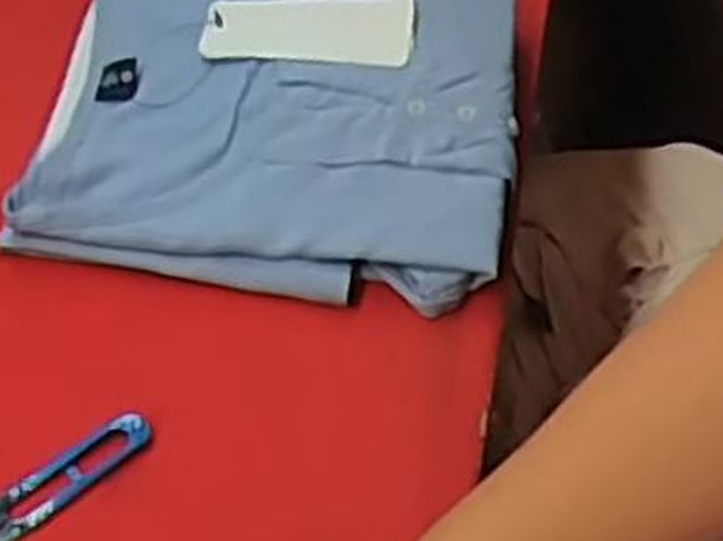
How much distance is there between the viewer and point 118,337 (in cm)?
60.8

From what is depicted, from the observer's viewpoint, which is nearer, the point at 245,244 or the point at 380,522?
the point at 380,522

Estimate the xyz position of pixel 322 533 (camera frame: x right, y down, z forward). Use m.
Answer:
(-0.017, 0.119, 0.536)

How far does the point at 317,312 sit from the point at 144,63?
0.610 feet

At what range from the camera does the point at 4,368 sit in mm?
601

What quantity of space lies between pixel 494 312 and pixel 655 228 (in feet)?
1.041

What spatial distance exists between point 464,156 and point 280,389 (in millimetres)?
163

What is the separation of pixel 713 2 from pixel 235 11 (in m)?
0.797

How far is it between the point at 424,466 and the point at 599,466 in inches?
6.77

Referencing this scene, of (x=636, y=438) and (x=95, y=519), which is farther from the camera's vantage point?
(x=95, y=519)

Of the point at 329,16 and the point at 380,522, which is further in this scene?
the point at 329,16

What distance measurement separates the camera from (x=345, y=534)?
0.535 m

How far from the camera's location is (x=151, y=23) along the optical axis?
2.316 feet

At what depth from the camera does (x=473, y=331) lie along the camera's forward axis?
0.605 metres

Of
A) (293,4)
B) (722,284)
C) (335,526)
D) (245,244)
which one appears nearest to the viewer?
(722,284)

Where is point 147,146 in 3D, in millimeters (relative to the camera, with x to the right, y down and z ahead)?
(-117, -68, 650)

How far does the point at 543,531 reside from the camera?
1.305 feet

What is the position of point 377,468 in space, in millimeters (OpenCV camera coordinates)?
(7, 92, 552)

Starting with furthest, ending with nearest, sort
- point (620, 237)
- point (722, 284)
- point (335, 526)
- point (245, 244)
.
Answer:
point (620, 237) → point (245, 244) → point (335, 526) → point (722, 284)

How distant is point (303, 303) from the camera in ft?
2.014

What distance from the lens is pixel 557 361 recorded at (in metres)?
0.835

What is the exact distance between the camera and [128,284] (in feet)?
2.053

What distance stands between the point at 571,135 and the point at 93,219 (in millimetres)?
917
